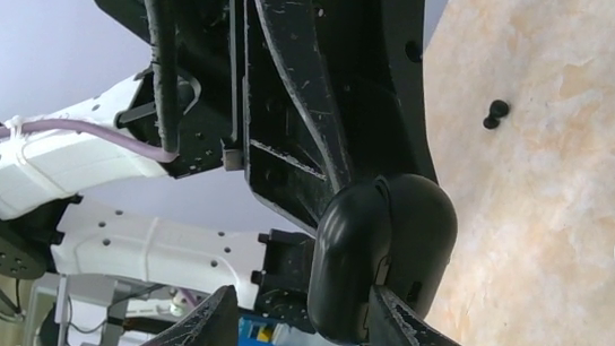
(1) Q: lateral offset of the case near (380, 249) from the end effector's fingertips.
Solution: right by 2.2 centimetres
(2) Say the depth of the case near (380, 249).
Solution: 13.7 centimetres
